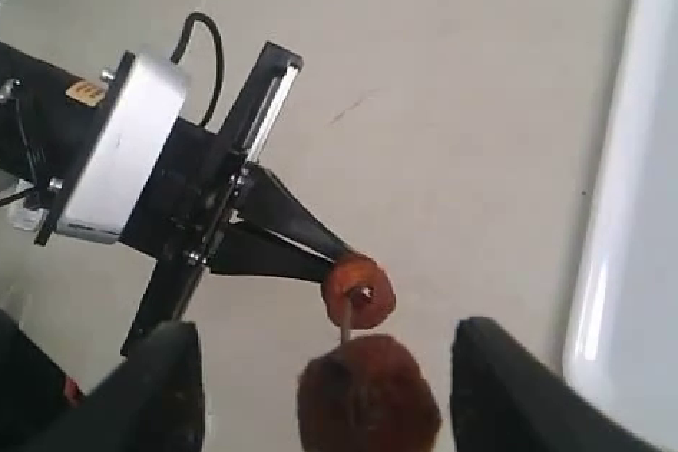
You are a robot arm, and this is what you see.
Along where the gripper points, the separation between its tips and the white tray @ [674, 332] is 0.192 metres.
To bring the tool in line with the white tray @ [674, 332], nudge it right.
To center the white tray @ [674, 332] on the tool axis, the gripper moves 0.171 metres right and 0.117 metres down.
